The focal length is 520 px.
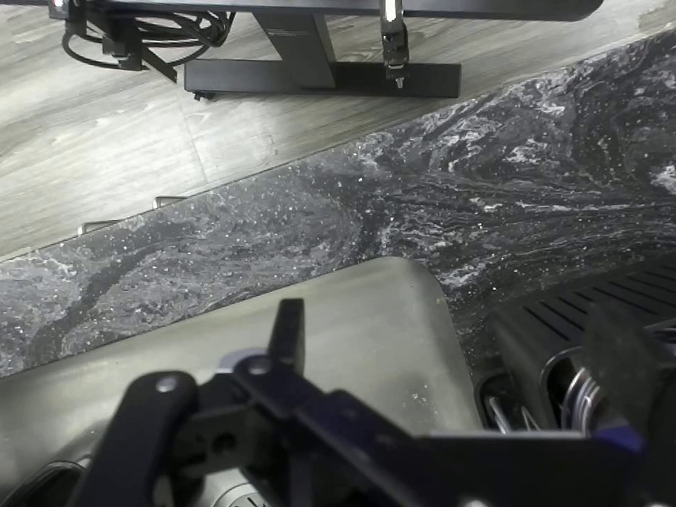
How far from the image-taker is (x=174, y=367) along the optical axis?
1.871 ft

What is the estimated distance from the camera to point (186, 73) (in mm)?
1200

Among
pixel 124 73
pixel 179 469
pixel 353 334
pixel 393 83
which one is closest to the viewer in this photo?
pixel 179 469

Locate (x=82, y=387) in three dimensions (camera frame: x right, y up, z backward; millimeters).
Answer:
(-283, -149, -580)

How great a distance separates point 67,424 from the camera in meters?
0.58

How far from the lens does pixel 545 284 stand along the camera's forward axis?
14.69 inches

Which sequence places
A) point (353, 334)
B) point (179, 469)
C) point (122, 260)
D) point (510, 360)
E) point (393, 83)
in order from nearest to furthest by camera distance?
point (179, 469), point (510, 360), point (122, 260), point (353, 334), point (393, 83)

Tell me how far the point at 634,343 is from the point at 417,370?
0.41 meters

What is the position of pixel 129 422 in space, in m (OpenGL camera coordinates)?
(-0.038, -0.031, -0.096)

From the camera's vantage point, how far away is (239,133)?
4.245 ft

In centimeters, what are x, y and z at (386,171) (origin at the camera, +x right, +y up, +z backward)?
(3.5, 6.0, -37.5)

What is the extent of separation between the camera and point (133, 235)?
0.40 metres

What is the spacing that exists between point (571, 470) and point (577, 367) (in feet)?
0.53

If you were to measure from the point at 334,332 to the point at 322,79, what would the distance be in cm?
73.5

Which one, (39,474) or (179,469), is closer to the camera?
(179,469)

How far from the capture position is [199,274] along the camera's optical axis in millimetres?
394

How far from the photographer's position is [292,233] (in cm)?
38.6

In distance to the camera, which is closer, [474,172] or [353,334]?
[474,172]

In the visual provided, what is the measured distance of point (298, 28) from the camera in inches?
32.19

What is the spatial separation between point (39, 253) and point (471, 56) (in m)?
1.05

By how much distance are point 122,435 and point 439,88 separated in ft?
3.92

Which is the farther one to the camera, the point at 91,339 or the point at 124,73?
the point at 124,73

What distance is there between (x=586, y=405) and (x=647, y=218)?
0.642ft
